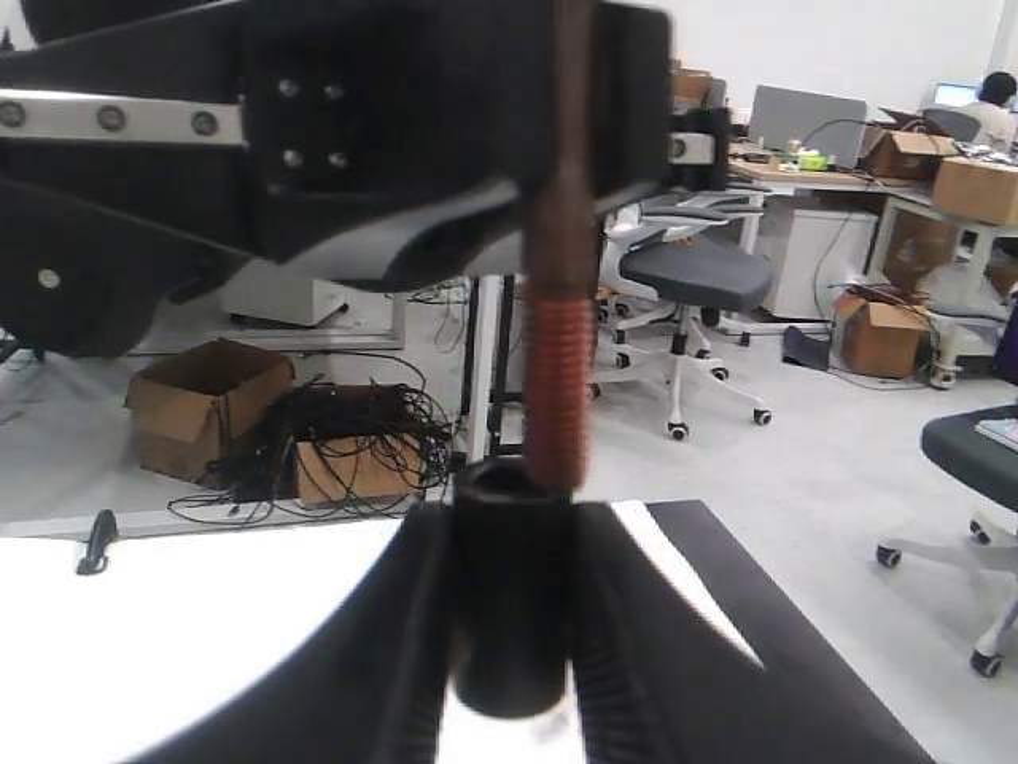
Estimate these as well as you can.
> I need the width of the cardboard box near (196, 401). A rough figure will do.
Roughly 13 inches.
